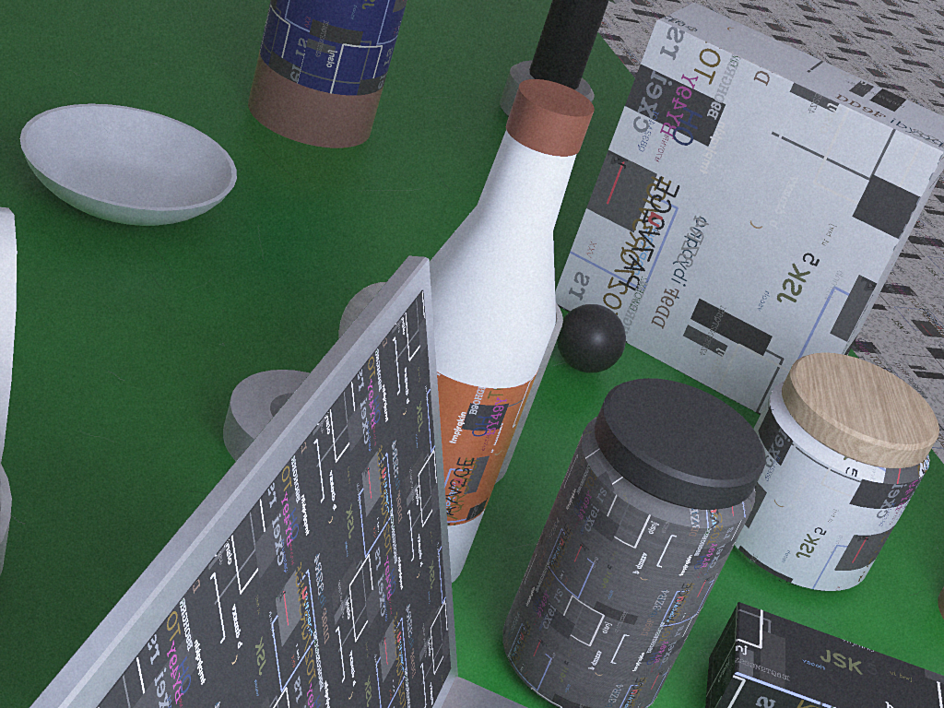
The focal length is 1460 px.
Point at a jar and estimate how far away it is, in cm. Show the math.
Position in the image: (632, 545)
Endpoints: (551, 509), (710, 589)
Apparent size = √((710 − 551)² + (589 − 509)²) = 178 px
Physical size ≈ 7.1 cm
Depth = focal length × physical size ÷ apparent size = 1460 × 7.1 ÷ 178 = 58.2 cm
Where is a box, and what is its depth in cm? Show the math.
Position in the image: (749, 205)
Endpoints: (674, 368), (816, 59)
Apparent size = √((816 − 674)² + (368 − 59)²) = 340 px
Physical size ≈ 19.7 cm
Depth = focal length × physical size ÷ apparent size = 1460 × 19.7 ÷ 340 = 84.6 cm
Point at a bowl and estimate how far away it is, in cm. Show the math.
Position in the image: (127, 163)
Endpoints: (21, 144), (233, 186)
Apparent size = √((233 − 21)² + (186 − 144)²) = 216 px
Physical size ≈ 12.0 cm
Depth = focal length × physical size ÷ apparent size = 1460 × 12.0 ÷ 216 = 81.1 cm
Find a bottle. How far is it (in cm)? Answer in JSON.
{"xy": [500, 299], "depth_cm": 57.2}
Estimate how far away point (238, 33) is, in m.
1.109
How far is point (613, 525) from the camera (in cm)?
56.0
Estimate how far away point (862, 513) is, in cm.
70.0
